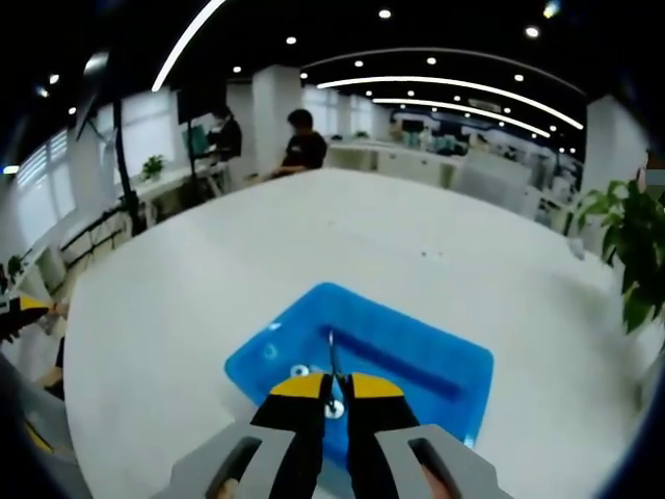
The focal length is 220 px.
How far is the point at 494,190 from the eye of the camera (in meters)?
1.00

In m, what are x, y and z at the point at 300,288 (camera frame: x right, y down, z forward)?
(-0.046, 0.032, 0.290)

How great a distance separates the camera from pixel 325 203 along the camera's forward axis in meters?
0.58

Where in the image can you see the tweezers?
(333, 359)

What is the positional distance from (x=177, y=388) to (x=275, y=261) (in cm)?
24.1

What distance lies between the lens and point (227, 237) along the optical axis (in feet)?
1.38

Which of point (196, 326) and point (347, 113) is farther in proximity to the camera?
point (347, 113)

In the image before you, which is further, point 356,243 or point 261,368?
point 356,243

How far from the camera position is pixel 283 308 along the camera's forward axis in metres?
0.26

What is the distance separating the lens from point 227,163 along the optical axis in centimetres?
187.2

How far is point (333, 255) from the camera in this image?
0.36m

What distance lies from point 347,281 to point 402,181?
70.9 centimetres

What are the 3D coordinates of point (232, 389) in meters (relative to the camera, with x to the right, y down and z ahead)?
(-0.097, 0.117, 0.166)

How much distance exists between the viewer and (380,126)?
16.139 feet

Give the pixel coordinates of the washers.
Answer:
[299,370]

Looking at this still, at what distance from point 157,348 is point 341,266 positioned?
286 mm

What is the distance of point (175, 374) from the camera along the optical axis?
0.17 meters

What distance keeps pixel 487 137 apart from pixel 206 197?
533.0 centimetres

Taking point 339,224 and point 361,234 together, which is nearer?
point 361,234
